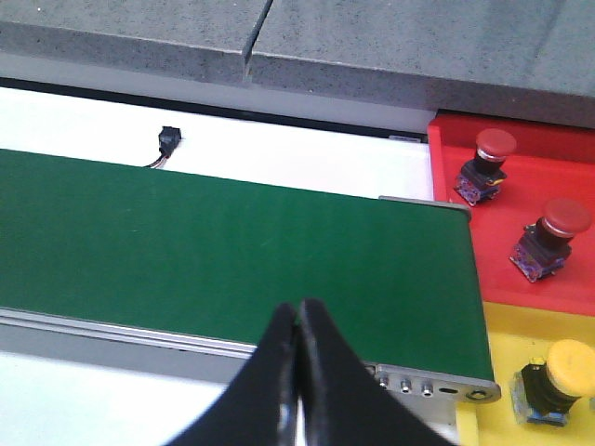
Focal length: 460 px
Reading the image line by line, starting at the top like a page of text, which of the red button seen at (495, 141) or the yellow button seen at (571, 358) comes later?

The yellow button.

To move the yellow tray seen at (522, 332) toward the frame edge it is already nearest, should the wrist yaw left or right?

Left.

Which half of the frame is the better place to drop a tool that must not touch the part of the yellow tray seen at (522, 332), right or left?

Left.

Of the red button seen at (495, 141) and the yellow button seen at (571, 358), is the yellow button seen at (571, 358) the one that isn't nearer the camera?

No.

